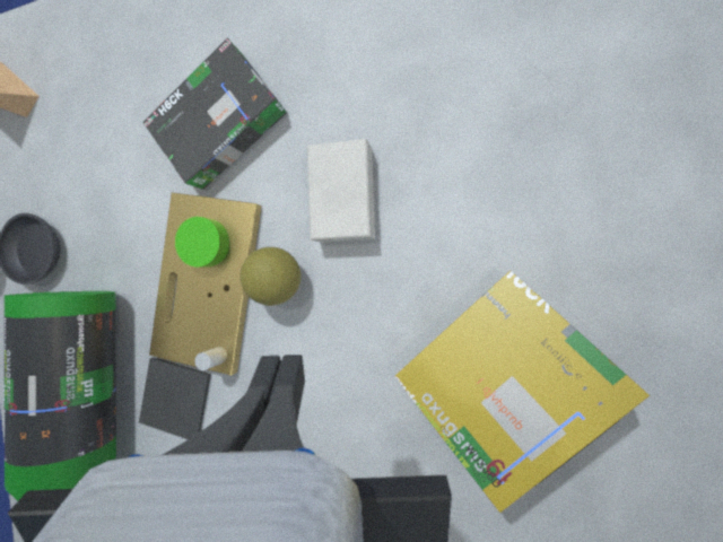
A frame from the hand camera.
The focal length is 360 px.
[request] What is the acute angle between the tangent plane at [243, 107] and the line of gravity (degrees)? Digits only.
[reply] 90
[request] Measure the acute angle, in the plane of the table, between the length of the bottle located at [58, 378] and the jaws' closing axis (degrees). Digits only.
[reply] 88
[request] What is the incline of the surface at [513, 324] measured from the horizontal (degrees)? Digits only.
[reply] 17
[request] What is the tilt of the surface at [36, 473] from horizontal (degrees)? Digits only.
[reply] 25
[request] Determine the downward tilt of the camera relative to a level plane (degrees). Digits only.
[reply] 78
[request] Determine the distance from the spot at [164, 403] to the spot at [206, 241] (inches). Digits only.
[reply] 6
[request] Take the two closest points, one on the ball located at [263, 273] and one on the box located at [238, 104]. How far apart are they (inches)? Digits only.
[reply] 3
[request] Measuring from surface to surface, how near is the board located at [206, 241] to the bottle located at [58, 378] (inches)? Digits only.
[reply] 1
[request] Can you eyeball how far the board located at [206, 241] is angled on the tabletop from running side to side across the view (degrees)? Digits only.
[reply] 81
